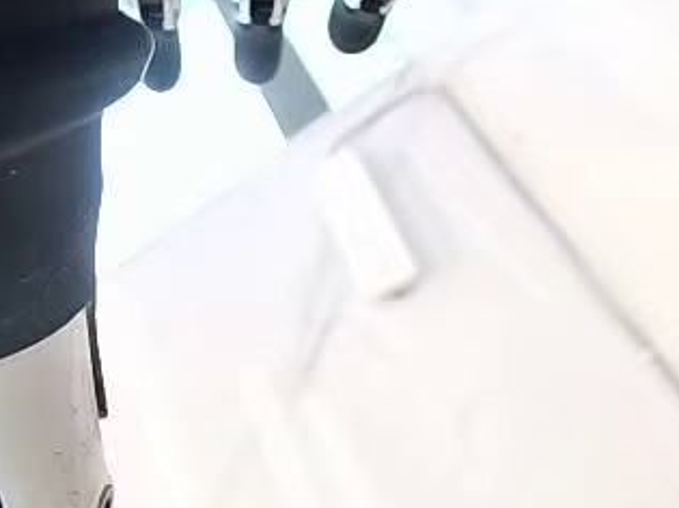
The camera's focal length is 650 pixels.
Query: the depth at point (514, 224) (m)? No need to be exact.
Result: 0.76 m
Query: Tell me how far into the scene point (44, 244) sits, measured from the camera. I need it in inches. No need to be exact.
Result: 2 in
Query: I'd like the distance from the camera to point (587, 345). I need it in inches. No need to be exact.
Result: 28 in
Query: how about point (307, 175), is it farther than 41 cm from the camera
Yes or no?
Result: yes
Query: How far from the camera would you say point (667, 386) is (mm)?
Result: 668 mm
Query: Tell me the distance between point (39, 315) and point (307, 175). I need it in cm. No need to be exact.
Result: 81 cm
